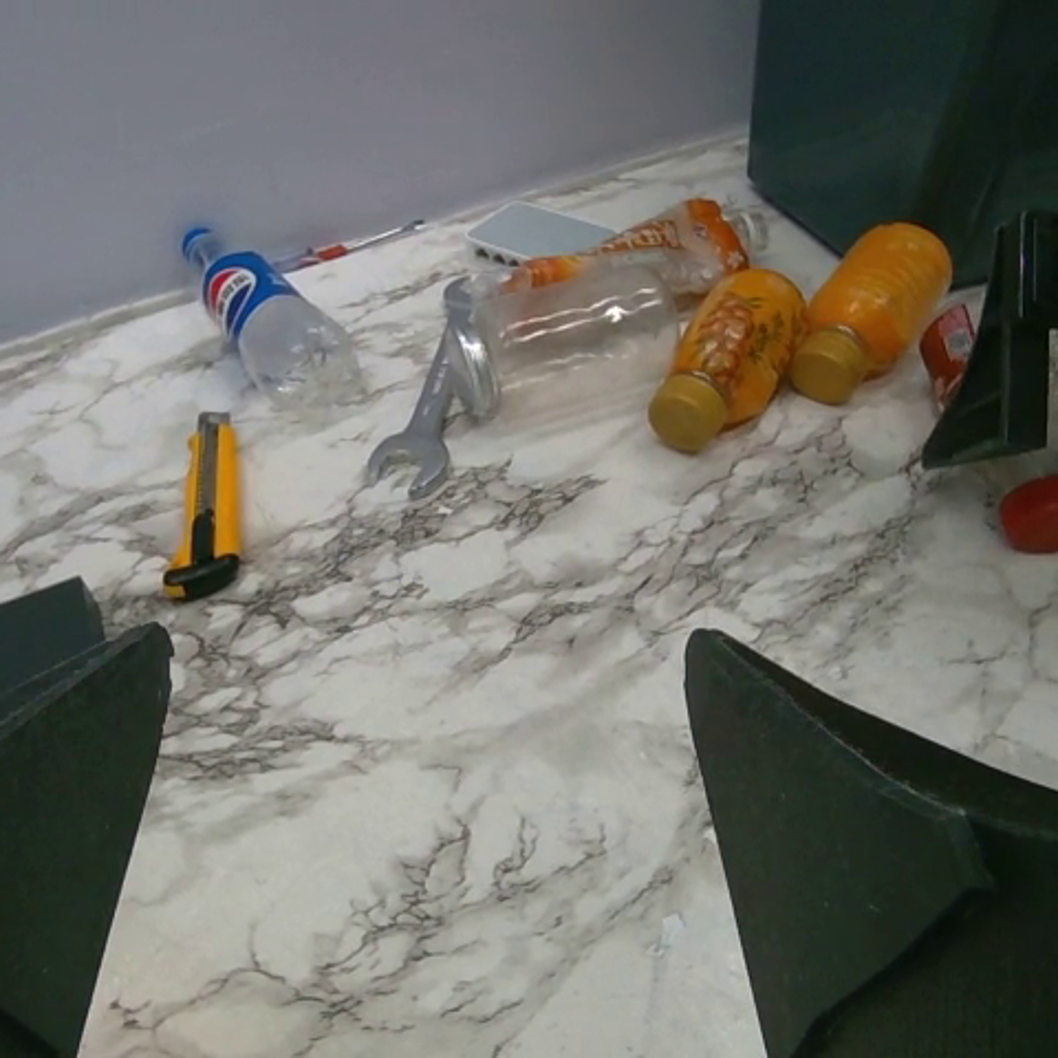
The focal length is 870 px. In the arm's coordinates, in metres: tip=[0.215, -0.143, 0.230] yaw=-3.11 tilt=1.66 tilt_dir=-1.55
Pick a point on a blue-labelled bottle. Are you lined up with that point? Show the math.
Blue-labelled bottle: pixel (294, 351)
Spot straight below the gripper: (499, 1027)
Error right in the picture ≈ -0.108 m
Error up in the picture ≈ 0.355 m
Picture right, in the arm's axes = (cos(yaw), sin(yaw)) = (cos(-3.11), sin(-3.11)) = (-1.000, -0.032)
Picture up, in the arm's axes = (-sin(yaw), cos(yaw)) = (0.032, -1.000)
Move = error right × picture right + error up × picture up = -0.108 × (-1.000, -0.032) + 0.355 × (0.032, -1.000) = (0.119, -0.352) m
Target = tip + move = (0.215, -0.143) + (0.119, -0.352) = (0.334, -0.495) m
Distance to move = √(0.119² + (-0.352)²) = 0.372 m
Lined up (within 0.02 m)? 0.372 ≥ 0.02, so no
